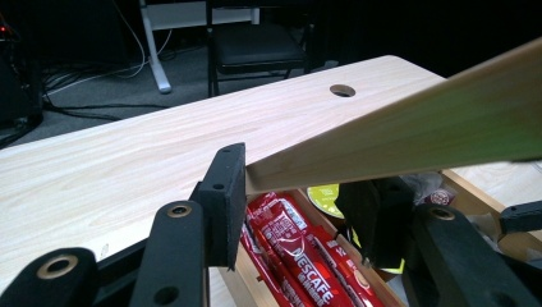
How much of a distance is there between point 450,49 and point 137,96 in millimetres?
1627

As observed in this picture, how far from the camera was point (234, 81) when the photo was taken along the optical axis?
177.9 centimetres

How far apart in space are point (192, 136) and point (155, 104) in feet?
4.400

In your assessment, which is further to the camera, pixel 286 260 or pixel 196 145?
pixel 196 145

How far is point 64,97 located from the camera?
158.7cm

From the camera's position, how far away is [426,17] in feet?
4.070

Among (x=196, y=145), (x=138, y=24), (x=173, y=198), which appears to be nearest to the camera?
(x=173, y=198)

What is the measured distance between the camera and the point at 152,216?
0.981 ft

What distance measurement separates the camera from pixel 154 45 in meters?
1.822

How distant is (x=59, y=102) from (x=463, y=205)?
191.1 cm

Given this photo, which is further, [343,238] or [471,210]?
[471,210]

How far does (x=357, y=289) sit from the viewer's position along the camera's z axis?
0.183 m

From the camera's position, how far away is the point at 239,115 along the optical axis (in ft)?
1.484

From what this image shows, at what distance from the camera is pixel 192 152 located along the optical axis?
0.379 meters

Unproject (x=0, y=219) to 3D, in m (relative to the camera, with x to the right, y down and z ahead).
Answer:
(-0.281, 0.068, 0.286)

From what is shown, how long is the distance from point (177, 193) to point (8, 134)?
4.869 ft

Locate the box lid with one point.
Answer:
(414,134)

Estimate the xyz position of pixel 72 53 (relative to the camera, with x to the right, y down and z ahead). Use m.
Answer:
(-1.161, -0.587, 1.605)
